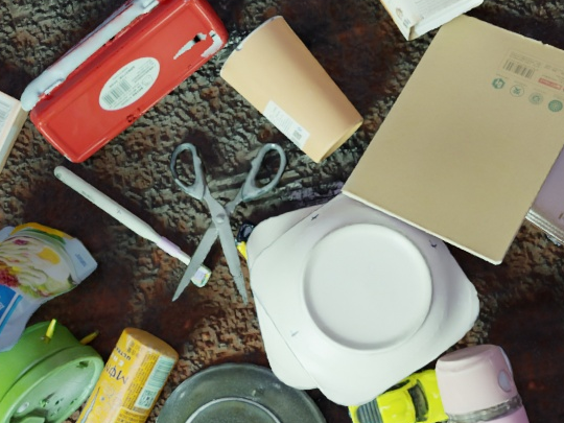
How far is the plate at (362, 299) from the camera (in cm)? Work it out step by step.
Opposite edges: (253, 301), (479, 301)
Real size ≈ 19.4 cm
Size in the image = 479 - 253 = 226 px
Focal length ≈ 960 px
Distance = focal length * real size / size in the image = 960 * 19.4 / 226 = 82.4 cm
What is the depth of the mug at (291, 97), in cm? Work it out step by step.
Opposite edges: (244, 38), (343, 144)
Real size ≈ 13.2 cm
Size in the image = sqrt((343 - 244)^2 + (144 - 38)^2) = 145 px
Distance = focal length * real size / size in the image = 960 * 13.2 / 145 = 87.4 cm
